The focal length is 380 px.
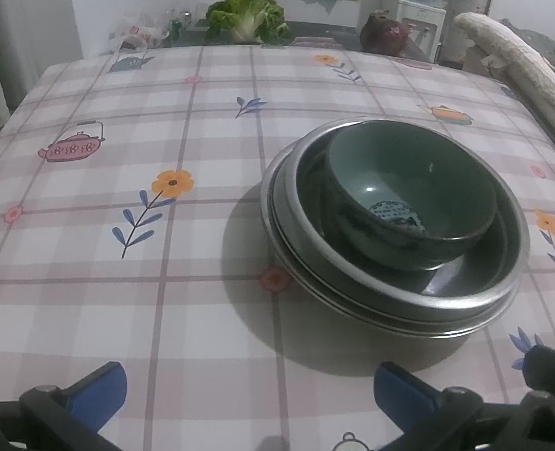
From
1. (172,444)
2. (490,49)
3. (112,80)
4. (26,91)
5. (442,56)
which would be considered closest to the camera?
(172,444)

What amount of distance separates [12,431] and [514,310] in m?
0.308

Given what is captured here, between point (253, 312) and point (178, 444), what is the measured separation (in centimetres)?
9.3

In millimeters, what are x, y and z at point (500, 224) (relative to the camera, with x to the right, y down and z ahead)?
(159, -5, 241)

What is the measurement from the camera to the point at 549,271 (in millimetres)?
280

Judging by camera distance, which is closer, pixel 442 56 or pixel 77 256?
pixel 77 256

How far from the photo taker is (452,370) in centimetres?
21.3

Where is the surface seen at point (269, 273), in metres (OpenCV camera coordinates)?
(-0.006, 0.032, 0.257)

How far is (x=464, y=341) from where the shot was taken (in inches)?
8.99

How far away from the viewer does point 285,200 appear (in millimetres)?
231

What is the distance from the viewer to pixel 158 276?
0.817 ft

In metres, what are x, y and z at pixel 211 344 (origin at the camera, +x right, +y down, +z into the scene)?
(-0.039, 0.070, 0.217)

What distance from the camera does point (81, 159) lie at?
339 mm

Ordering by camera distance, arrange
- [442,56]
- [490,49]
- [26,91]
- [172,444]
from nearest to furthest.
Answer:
[172,444] → [490,49] → [26,91] → [442,56]

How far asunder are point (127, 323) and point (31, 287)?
0.086 metres

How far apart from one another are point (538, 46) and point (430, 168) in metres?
0.820

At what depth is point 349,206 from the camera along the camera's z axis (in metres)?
0.210

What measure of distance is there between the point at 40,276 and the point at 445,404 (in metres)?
0.268

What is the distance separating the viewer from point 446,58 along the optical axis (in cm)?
189.7

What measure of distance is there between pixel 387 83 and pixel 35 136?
458 mm

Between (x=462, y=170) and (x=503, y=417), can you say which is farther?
(x=462, y=170)

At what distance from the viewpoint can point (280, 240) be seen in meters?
0.224

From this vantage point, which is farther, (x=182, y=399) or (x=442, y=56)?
(x=442, y=56)
